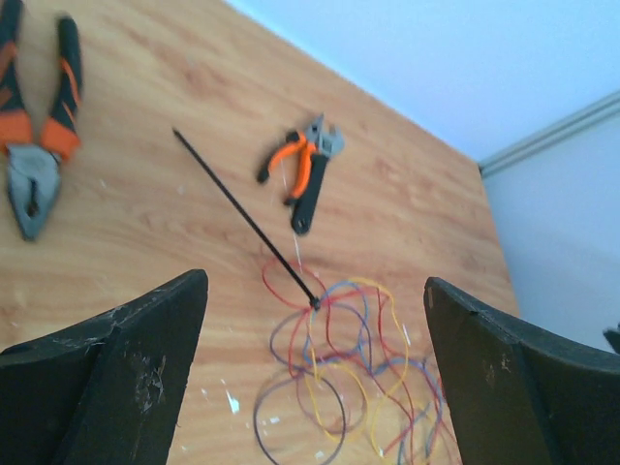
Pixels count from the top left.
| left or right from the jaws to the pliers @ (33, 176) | Left. |
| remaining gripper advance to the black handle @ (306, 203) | 22.7 centimeters. |
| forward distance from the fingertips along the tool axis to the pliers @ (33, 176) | 11.0 centimeters. |
